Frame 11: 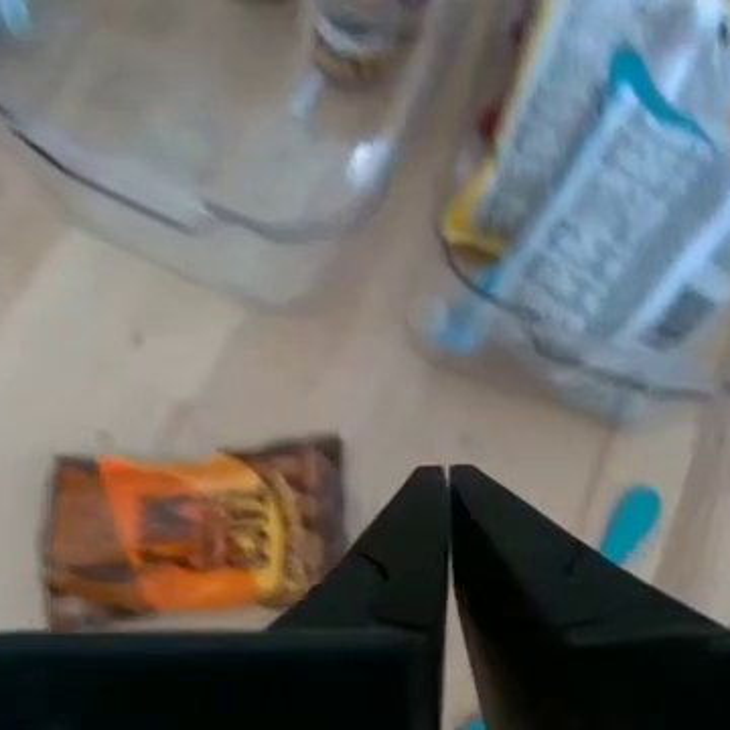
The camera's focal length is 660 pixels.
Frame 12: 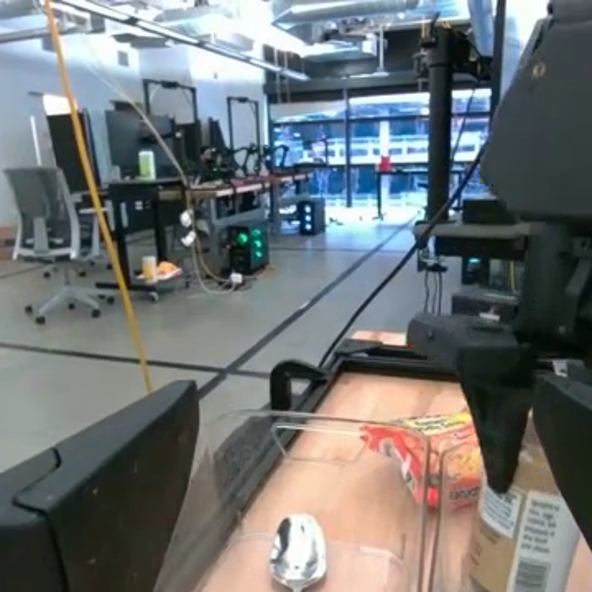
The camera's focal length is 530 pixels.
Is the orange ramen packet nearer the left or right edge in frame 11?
Left
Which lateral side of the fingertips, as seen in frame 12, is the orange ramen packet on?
Right
